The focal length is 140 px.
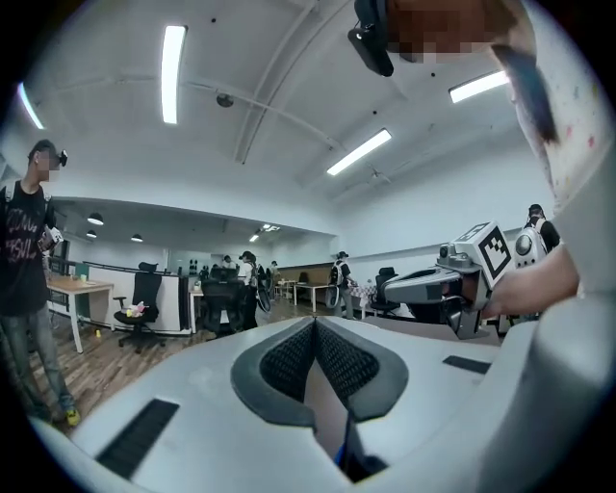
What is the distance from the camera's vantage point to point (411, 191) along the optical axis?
8.168ft

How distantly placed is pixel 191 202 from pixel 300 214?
2.254 metres

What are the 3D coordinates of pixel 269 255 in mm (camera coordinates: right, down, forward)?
(-1556, 350, 5374)

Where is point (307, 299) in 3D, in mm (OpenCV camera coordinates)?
(-123, 1819, 4758)

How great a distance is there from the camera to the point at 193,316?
193.0cm

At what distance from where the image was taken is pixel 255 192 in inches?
109.19

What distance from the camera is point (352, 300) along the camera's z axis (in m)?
3.030

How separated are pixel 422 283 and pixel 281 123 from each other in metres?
2.844

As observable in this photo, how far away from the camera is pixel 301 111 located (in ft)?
5.795

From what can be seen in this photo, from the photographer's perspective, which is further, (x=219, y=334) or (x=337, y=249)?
(x=337, y=249)

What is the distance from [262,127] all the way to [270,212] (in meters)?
1.593

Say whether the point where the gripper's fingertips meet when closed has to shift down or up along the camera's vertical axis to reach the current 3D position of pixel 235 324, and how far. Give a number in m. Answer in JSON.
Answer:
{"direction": "down", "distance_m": 0.917}

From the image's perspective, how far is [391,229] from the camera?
9.336 ft

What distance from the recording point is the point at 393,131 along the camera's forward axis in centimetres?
178.3

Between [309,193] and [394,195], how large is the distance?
2.012 metres

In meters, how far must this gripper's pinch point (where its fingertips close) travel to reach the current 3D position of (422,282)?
0.132

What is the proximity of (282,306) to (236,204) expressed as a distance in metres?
3.276

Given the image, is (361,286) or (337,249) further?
(337,249)

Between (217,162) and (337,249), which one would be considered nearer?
(217,162)

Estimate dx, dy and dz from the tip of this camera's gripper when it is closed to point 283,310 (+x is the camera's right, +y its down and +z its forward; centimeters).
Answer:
(-78.2, 174.4, 372.6)

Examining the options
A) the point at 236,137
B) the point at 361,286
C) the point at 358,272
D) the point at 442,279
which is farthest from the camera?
the point at 358,272

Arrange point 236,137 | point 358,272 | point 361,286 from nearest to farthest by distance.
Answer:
point 236,137
point 361,286
point 358,272

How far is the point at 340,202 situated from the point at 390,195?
4.898 ft

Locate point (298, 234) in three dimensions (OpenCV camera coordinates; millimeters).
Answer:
(-472, -461, 5555)

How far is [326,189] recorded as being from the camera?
3.708 m

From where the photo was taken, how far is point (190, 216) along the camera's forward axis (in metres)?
3.836

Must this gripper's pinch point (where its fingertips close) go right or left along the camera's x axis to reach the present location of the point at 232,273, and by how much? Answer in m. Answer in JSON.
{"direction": "left", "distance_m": 0.943}
